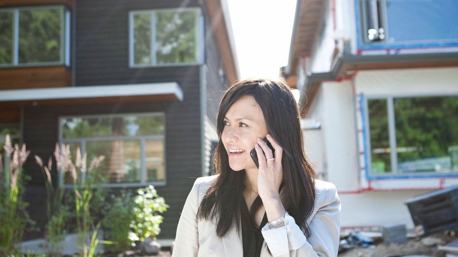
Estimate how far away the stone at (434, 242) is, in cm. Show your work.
Edge pixels: (420, 240), (444, 243)
Physical size ≈ 33.7 cm
Size in the image = √((444 - 420)² + (243 - 240)²) = 24 px
Focal length ≈ 390 px
Distance from the camera = focal length · physical size / size in the image = 390 · 33.7 / 24 = 547.6 cm
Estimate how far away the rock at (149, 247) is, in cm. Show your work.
Edge pixels: (139, 246), (161, 246)
Physical size ≈ 35.9 cm
Size in the image = 161 - 139 = 22 px
Distance from the camera = focal length · physical size / size in the image = 390 · 35.9 / 22 = 636.4 cm
